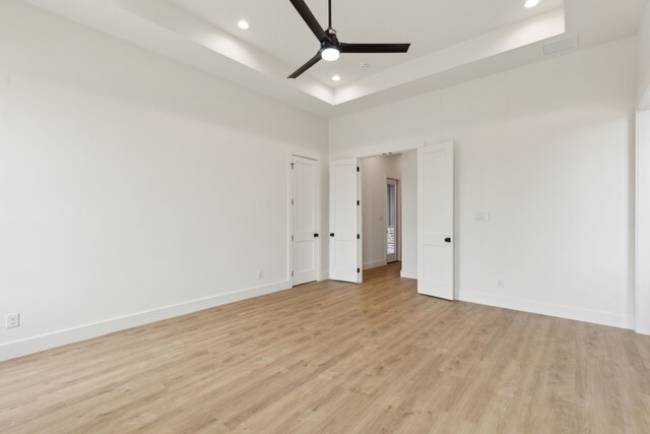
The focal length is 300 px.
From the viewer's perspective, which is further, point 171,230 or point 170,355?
point 171,230

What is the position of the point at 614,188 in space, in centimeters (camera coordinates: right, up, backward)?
(345, 34, -355)

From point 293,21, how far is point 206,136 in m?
1.94

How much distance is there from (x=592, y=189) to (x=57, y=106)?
6.17m

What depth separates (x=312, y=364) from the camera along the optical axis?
269cm

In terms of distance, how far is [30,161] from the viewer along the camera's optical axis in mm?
2939

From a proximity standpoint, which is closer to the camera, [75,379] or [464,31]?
[75,379]

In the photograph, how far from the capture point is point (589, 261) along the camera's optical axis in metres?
3.70

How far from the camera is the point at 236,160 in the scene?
4723 millimetres

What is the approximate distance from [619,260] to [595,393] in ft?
6.97

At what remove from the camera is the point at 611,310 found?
3.55m

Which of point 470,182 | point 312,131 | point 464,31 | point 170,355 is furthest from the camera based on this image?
point 312,131

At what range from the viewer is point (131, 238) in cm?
360

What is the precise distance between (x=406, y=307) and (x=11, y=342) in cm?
442

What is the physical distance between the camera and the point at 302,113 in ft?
19.3

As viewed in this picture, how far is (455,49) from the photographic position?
4.20 meters

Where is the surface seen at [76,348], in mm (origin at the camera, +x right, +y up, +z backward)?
(-2537, -1339, -3051)

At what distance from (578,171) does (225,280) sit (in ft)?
16.5

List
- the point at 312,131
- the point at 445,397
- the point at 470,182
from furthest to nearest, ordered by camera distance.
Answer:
the point at 312,131, the point at 470,182, the point at 445,397

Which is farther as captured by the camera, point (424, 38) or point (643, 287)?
point (424, 38)

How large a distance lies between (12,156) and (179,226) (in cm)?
172

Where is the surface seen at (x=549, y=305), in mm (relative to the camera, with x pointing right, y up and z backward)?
(2971, -1167, -3943)

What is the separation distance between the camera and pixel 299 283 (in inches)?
226
